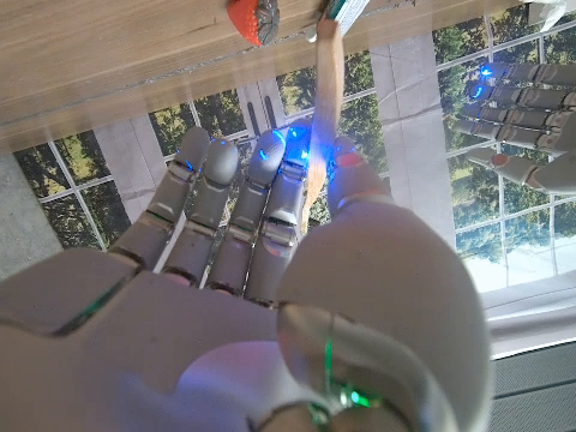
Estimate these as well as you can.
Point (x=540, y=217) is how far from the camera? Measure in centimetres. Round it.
Roughly 80 cm.
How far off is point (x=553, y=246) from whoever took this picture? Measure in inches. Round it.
32 in, roughly.
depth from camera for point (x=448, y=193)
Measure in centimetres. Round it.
Point (x=448, y=193) sits about 76 cm away.
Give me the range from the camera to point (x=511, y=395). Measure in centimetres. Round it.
Point (x=511, y=395) sits about 147 cm away.
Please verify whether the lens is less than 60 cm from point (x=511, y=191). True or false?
False.
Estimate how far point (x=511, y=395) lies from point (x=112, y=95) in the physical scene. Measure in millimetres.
My estimate is 2057 mm.
